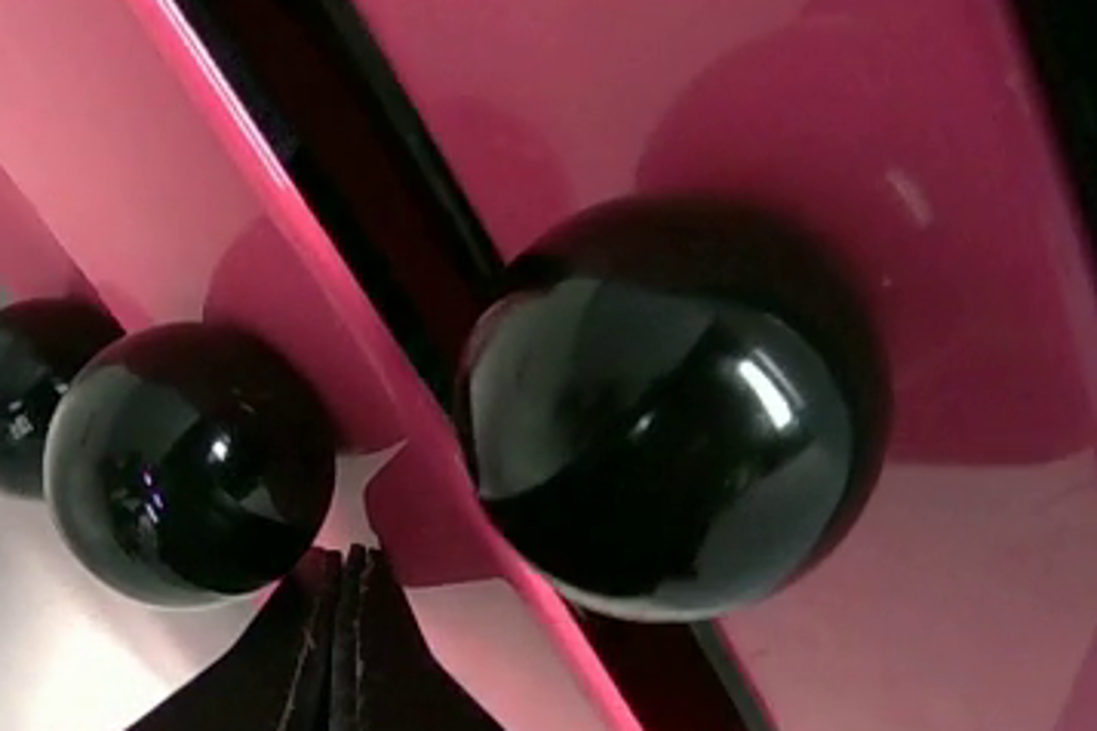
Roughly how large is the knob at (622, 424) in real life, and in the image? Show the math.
Physical size ≈ 2.9 cm
Endpoints: (475, 473), (869, 342)
Size in the image = √((869 - 475)² + (473 - 342)²) = 415 px
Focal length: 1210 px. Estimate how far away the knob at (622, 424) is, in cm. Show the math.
Depth = focal length · physical size / size in the image = 1210 · 2.9 / 415 = 8.5 cm
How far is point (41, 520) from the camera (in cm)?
21.6
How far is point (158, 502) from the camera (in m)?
0.127
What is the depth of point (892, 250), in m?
0.084
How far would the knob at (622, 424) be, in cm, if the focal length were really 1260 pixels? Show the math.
Depth = focal length · physical size / size in the image = 1260 · 2.9 / 415 = 8.8 cm
